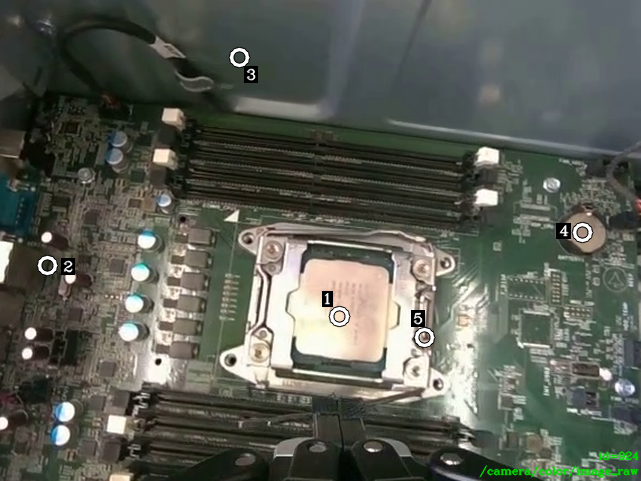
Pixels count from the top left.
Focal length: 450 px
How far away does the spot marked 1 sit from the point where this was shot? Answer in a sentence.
It's 19.9 cm away.

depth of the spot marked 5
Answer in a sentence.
The depth is 20.2 cm.

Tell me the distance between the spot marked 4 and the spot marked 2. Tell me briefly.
About 25.6 cm apart.

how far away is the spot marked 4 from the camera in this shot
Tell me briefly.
21.7 cm from the camera.

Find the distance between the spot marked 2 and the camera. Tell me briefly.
20.3 cm from the camera.

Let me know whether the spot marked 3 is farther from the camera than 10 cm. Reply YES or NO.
YES.

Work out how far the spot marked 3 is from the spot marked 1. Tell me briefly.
About 12.0 cm, straight-line.

